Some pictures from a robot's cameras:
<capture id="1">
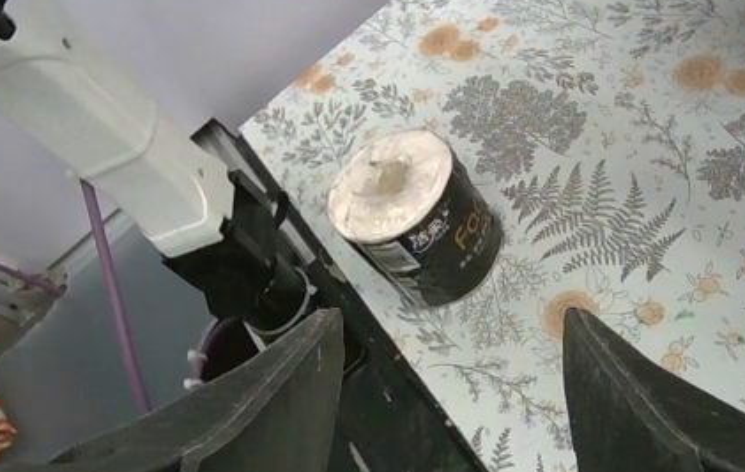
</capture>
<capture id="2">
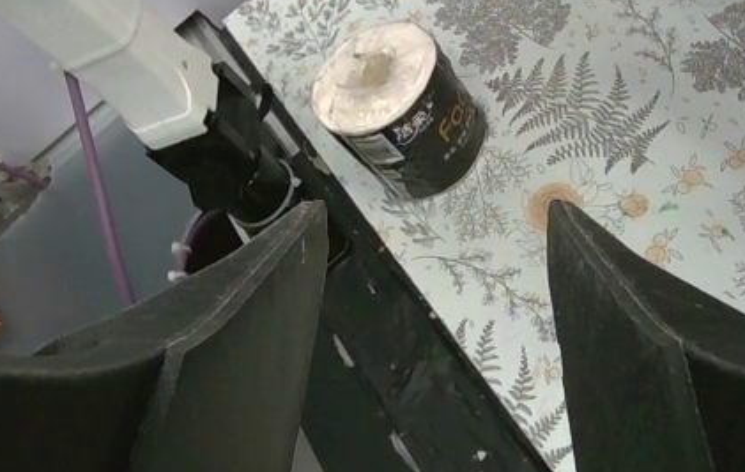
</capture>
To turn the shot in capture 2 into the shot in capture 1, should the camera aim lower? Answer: no
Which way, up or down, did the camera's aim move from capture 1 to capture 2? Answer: down
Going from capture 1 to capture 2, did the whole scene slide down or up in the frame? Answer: up
